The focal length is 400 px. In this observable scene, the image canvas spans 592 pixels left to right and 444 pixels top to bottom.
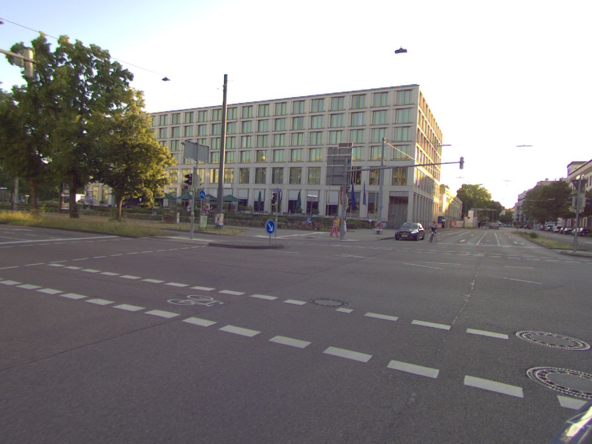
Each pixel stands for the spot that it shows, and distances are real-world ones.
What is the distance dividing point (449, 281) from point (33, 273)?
31.9ft

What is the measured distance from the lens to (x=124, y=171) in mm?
33657

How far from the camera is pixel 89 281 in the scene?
797 centimetres

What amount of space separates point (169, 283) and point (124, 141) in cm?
3015

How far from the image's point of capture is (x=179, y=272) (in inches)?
374

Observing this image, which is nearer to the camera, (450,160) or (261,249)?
(261,249)

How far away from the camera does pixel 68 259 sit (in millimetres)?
11004

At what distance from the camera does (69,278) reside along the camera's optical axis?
323 inches

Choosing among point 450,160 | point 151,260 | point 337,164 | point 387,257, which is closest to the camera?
point 151,260

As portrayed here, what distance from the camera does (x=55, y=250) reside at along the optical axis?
12984mm

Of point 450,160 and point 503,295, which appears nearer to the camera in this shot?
point 503,295

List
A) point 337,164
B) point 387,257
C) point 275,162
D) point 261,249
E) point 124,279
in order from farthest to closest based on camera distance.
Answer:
1. point 275,162
2. point 337,164
3. point 261,249
4. point 387,257
5. point 124,279

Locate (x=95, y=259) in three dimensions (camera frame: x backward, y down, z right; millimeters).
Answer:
(-11136, 1052, -5796)

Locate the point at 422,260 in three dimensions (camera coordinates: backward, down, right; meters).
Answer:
(-15.05, 1.32, 4.48)

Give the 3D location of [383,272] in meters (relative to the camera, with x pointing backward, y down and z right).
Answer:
(-11.37, 1.31, 2.37)

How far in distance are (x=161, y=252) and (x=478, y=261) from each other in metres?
11.6

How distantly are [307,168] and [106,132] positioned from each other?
47.8 meters

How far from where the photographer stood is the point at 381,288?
8.63 meters

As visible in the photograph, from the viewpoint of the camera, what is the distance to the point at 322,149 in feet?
243

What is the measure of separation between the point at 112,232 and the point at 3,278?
41.4 feet

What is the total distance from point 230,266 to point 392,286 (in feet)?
14.5

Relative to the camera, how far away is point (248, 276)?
941 cm

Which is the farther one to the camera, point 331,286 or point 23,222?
point 23,222
